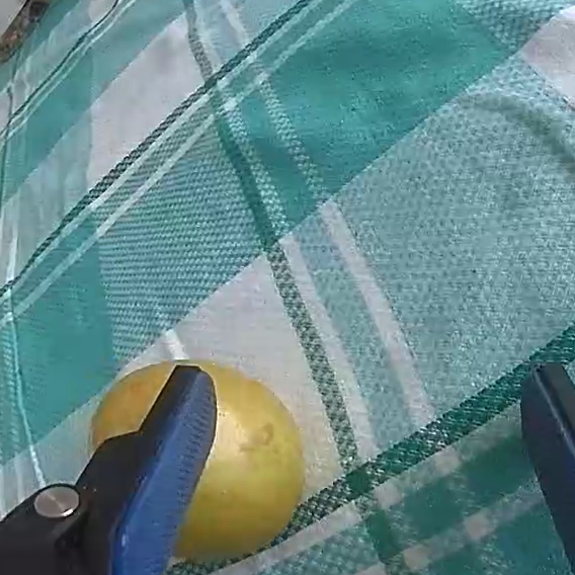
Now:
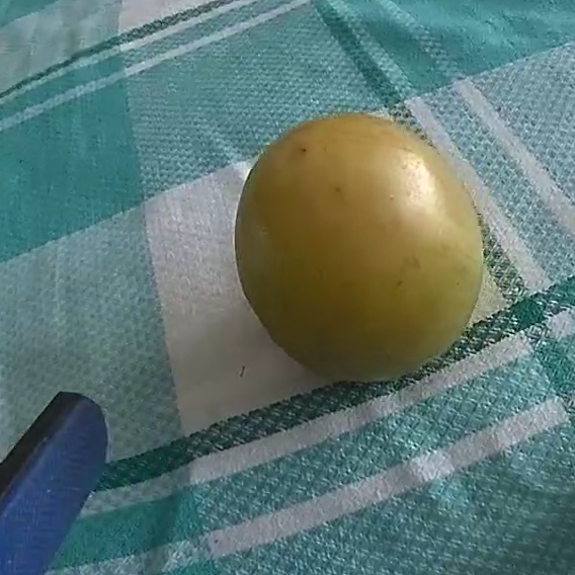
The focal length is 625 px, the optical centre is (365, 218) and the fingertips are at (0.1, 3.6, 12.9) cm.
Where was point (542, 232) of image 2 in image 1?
[380, 389]
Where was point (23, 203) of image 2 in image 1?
[52, 379]
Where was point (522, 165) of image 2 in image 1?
[371, 306]
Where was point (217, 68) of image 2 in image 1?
[153, 220]
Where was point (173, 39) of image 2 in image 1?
[125, 189]
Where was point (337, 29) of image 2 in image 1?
[233, 155]
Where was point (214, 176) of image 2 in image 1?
[154, 346]
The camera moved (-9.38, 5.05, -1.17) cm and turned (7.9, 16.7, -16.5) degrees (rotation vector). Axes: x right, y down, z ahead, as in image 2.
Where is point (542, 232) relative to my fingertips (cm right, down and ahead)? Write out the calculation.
Same point in image 1: (380, 389)
Lens distortion: small
Corrected for the turn = (380, 389) rotated by (-7.9, -16.7, 16.5) degrees = (123, 466)
Parallax in x = 123 - 542 = -419 px
Pixels from centre = 123 - 365 = -242 px
Depth = (focal length * move right - pixels from centre * move ahead) / parallax = (625 * (-9.38) - (-242) * (-1.17)) / (-419) = (-5862.5 - 283.14) / (-419) = -6145.64 / (-419) = 14.7 cm
Right of the camera = (x - centre x) * depth / focal length = (542 - 365) * 14.7 / 625 = 4.2 cm
Down from the camera = (y - centre y) * depth / focal length = (232 - 218) * 14.7 / 625 = 0.3 cm
From the fingertips = (right, down, depth) - fingertips = (4.2, 0.3, 14.7) - (0.1, 3.6, 12.9) = (4.1, -3.3, 1.8) cm
Between the fingers? no
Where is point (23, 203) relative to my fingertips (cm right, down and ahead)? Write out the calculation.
Same point in image 1: (52, 379)
Lens distortion: too large to triangulate
Depth: about 18.3 cm
Right of the camera: about -11.2 cm
Down from the camera: about -0.5 cm
From the fingertips = (right, down, depth) - fingertips = (-11.2, -0.5, 18.3) - (0.1, 3.6, 12.9) = (-11.3, -4.1, 5.4) cm
Between the fingers? no
